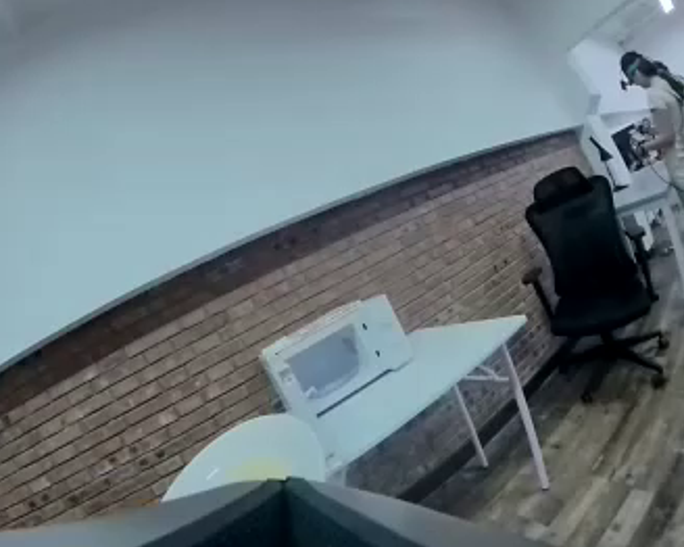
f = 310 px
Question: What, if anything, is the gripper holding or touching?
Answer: Nothing that can be clearly seen.

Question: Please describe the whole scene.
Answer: The camera looks at an angle across a room with a wood-look floor and a wall that is brick-patterned below and plain and pale above. A white microwave rests on a white table, with a pale rounded object in front of it near the bottom of the view. To the right is a black office chair with a headrest, and beyond it a person wearing headgear stands at another table.

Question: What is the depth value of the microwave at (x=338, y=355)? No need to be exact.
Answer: roughly 42 inches

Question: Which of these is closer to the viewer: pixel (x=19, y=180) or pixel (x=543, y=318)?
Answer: pixel (x=19, y=180)

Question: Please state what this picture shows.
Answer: The picture shows a tilted view of a room with a white appliance on a white folding table against a brick-patterned wall, a black office chair, and a person standing in the background.

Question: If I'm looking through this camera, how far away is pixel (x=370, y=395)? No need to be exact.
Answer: roughly 38 inches

